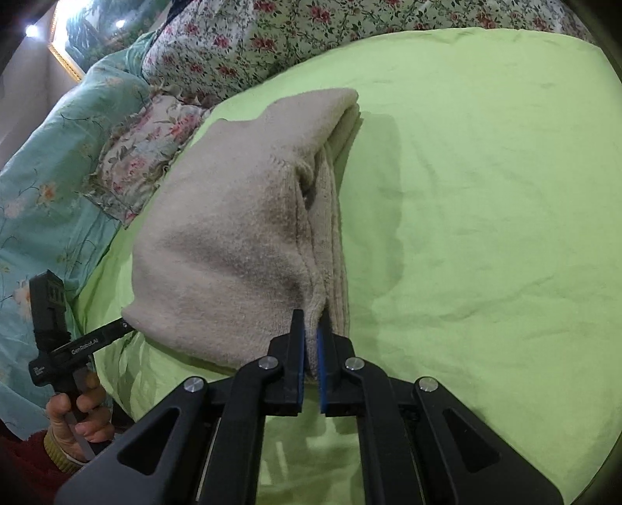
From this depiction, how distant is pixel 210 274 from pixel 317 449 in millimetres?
119

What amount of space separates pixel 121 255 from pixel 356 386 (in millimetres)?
572

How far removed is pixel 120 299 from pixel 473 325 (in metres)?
0.453

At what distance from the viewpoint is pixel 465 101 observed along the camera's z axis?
0.514 ft

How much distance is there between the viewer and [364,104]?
229mm

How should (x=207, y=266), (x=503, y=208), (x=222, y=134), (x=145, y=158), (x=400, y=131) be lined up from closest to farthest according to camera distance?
1. (x=503, y=208)
2. (x=207, y=266)
3. (x=400, y=131)
4. (x=222, y=134)
5. (x=145, y=158)

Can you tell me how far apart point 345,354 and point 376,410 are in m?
0.029

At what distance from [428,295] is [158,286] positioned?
18.9 centimetres

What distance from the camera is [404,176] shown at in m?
0.155

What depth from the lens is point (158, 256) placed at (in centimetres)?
17.1

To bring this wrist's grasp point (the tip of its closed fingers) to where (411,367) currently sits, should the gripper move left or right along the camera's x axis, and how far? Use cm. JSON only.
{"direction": "right", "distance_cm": 4.5}

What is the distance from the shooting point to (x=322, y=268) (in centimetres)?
12.8

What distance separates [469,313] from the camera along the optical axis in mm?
87

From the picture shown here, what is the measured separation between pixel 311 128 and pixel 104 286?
556mm

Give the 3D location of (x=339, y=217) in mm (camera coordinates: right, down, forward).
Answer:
(21, -26, 163)

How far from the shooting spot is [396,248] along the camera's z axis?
133 millimetres

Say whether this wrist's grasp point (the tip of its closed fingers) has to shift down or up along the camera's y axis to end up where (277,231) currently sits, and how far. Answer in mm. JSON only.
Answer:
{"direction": "up", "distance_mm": 49}

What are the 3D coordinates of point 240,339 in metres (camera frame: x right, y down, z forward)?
(-0.036, 0.045, 0.117)

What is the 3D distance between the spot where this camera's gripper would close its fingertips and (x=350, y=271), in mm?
38

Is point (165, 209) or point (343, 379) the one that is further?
point (165, 209)

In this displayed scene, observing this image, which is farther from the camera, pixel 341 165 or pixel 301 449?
pixel 341 165

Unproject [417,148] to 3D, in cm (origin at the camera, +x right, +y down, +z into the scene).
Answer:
(8.7, -8.4, 16.2)

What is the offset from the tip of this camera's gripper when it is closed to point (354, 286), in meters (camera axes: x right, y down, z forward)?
(0.026, -0.018, 0.007)

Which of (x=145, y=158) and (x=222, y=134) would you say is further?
(x=145, y=158)

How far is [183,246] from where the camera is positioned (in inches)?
6.26

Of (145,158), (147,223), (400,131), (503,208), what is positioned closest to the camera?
(503,208)

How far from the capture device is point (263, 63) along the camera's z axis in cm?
41.5
